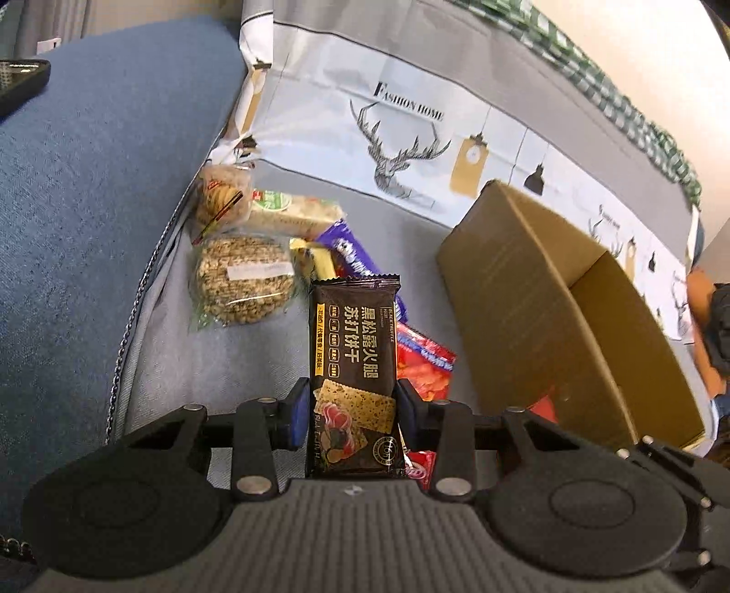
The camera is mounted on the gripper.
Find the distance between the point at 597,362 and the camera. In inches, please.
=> 7.5 inches
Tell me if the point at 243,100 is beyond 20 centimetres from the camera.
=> yes
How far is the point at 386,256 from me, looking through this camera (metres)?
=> 0.385 metres
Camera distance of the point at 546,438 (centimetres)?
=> 7.6 centimetres
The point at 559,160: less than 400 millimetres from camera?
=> no
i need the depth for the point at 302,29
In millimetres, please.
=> 400 millimetres
